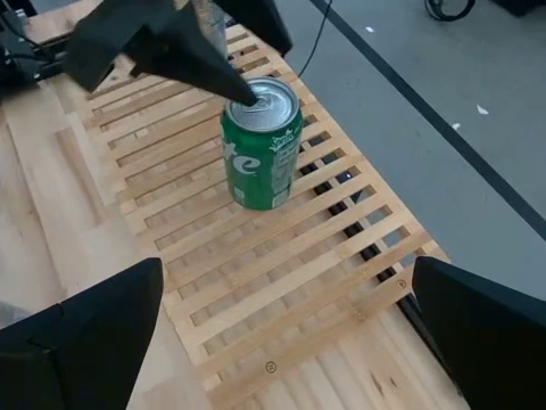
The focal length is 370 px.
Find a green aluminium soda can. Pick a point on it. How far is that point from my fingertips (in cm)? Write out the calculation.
Where the fingertips would meet: at (294, 270), depth ≈ 10.9 cm
Green aluminium soda can: at (262, 126), depth ≈ 26.9 cm
Forward = object depth − fingertip depth = 26.9 − 10.9 = 16.0 cm
Right of the fingertips ≈ -0.8 cm
Down from the fingertips ≈ -7.7 cm
Straight-line distance = √(forward² + right² + down²) = √(16.0² + (-0.8)² + (-7.7)²) = 17.8 cm
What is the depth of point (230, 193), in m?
0.375
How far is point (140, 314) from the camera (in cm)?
9.0
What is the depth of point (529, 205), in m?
1.483
